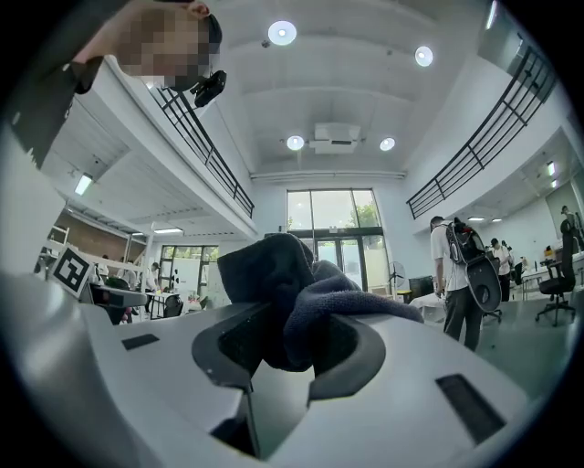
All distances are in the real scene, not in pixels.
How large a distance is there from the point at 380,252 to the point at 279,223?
3552 millimetres

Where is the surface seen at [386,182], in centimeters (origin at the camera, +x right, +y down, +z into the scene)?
(379.8, -192.7, 470.7)

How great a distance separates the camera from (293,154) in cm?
490.1

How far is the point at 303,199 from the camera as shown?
4.96 m

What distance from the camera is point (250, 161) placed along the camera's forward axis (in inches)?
165.71

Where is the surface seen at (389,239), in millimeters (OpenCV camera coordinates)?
(3254, 314, 4021)

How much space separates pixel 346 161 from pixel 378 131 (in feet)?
5.37

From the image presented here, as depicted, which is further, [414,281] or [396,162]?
[396,162]

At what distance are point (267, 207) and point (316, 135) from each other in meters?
2.82

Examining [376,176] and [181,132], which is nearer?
[181,132]

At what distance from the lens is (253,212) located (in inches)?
185.23

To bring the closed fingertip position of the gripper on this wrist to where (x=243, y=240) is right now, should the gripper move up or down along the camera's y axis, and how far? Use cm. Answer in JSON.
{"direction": "down", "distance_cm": 28.6}

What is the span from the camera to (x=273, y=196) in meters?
4.90

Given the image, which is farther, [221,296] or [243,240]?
[243,240]

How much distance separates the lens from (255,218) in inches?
182.21

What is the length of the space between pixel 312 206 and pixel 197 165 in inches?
150.61

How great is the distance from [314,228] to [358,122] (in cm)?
390.5

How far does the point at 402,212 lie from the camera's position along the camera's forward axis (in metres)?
4.25

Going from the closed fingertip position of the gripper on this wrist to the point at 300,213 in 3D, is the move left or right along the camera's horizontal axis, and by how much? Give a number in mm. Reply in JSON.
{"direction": "right", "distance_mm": 328}

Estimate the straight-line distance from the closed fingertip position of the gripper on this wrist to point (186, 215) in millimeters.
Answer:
3554

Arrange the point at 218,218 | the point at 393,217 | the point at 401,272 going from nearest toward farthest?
the point at 218,218, the point at 401,272, the point at 393,217

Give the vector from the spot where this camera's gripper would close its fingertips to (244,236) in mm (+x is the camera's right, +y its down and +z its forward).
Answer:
(-1372, 114, 3773)

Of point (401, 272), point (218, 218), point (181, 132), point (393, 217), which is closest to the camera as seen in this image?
point (181, 132)

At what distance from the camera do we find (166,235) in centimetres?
457.9

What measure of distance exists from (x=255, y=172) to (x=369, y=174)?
13.716 feet

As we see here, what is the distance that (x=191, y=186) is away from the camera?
1.70 m

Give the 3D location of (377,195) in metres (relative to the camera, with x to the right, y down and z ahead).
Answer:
(3.209, -1.323, 4.581)
